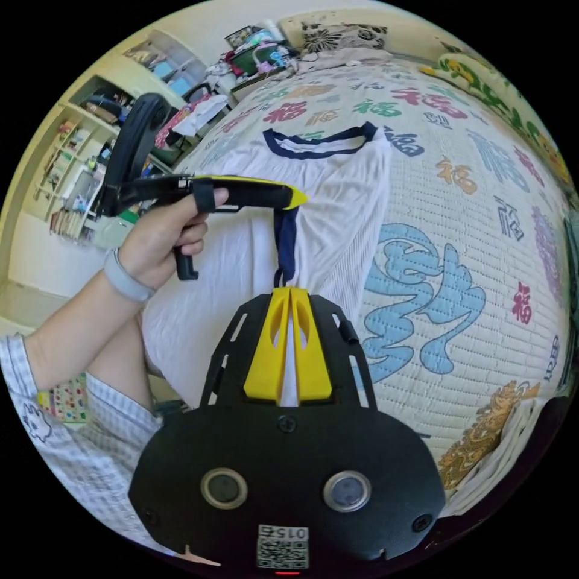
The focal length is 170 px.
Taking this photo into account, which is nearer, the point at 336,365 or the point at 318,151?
the point at 336,365

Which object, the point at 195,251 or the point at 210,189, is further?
the point at 195,251

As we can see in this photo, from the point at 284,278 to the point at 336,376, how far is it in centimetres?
10.1

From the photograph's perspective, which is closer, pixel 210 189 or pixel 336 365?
pixel 336 365

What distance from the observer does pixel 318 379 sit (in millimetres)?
63

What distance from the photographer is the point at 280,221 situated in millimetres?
167

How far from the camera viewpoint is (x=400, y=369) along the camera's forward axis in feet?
0.352

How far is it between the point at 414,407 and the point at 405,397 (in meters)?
0.013

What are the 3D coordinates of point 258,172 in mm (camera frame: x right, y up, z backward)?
(-49, 183, -214)

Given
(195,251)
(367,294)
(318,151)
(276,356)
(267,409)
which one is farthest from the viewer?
(318,151)

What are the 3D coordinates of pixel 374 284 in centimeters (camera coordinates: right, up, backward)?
(6.7, 0.8, -12.8)

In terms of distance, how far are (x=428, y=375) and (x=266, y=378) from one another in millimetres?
125

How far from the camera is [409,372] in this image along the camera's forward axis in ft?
0.340

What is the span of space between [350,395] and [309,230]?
5.71 inches

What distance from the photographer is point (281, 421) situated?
0.149 ft

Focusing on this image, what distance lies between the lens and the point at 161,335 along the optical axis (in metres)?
0.234

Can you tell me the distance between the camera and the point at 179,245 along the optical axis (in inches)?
5.50

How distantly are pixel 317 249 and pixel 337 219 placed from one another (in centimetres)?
3.6

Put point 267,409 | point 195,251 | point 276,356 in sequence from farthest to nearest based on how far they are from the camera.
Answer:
point 195,251, point 276,356, point 267,409

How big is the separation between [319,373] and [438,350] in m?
0.109

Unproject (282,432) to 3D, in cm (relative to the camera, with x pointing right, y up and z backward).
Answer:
(-0.3, -4.3, -4.2)

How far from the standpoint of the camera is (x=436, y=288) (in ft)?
0.347

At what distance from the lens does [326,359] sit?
0.070 metres
